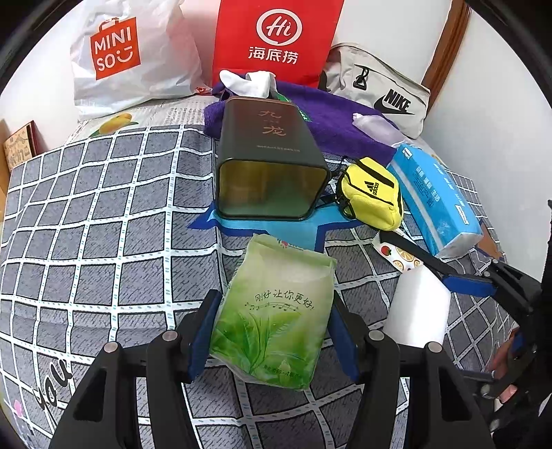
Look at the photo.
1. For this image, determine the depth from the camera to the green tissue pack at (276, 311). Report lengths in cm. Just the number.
9.7
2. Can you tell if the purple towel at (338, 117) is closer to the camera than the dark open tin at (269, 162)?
No.
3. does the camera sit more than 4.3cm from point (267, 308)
Yes.
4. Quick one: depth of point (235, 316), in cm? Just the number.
9.8
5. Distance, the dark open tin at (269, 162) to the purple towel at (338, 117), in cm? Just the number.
31.7
